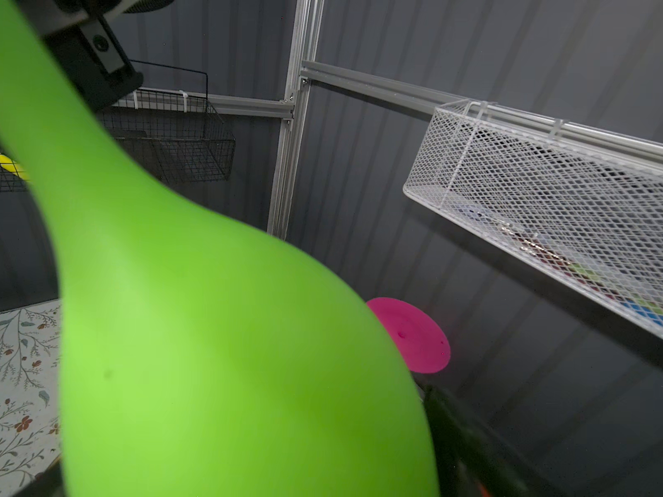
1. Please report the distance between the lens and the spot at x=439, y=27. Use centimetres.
45.3 centimetres
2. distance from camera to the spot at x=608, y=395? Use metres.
0.406 metres
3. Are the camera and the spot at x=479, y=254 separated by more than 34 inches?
no
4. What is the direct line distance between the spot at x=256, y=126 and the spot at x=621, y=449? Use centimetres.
80.4 centimetres
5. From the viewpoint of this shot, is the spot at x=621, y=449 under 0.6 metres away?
yes
